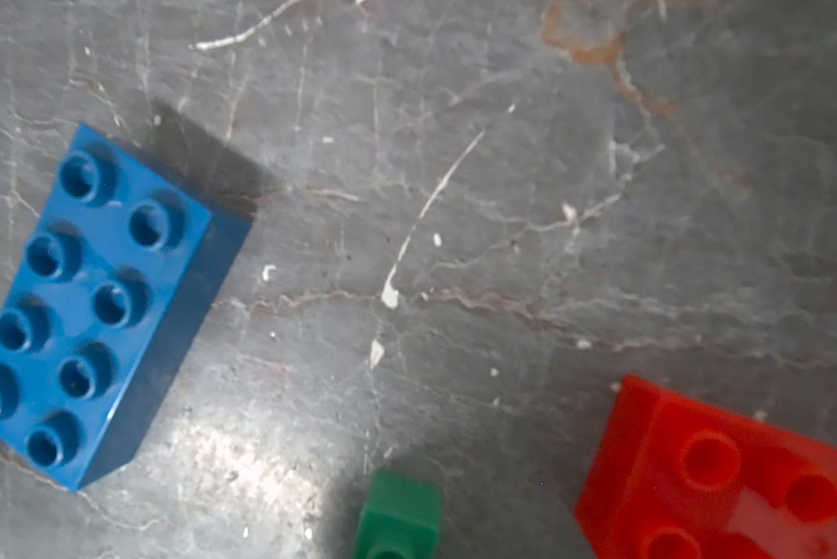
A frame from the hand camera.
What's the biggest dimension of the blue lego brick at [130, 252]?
57 mm

